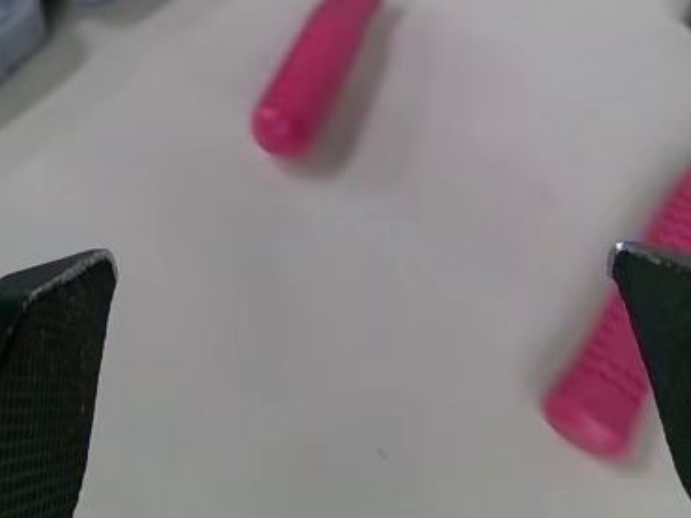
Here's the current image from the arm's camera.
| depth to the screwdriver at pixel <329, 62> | 9.7 in |
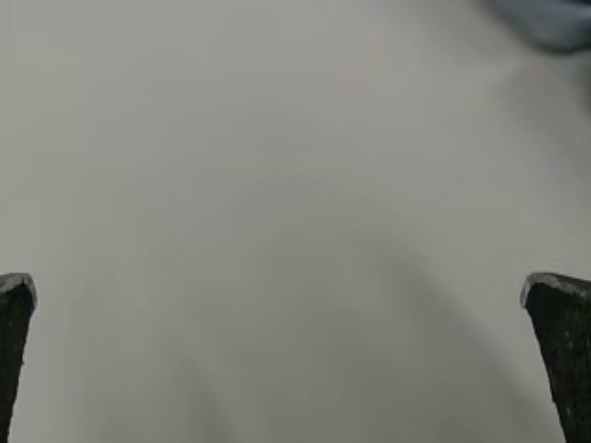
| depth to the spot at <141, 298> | 7.3 in |
